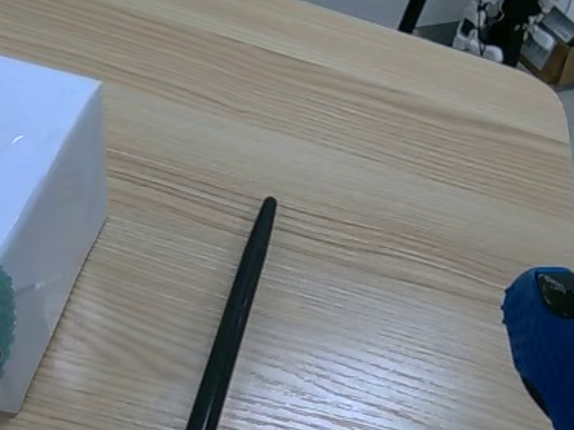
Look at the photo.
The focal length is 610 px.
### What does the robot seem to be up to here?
Possibly reaching for something on the table

### So how far away from us is the white box at pixel 13,165 in this picture?
209 millimetres.

### What's the 3D distance the black rod at pixel 215,413 to the worktop at pixel 428,211?
173 millimetres.

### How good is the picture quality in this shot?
It is fairly bright but a little soft and grainy, with some glare on the surface.

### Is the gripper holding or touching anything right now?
It doesn't appear to be holding anything; only a blue tip shows at the right edge.

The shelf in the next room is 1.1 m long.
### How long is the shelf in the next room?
1.1 m

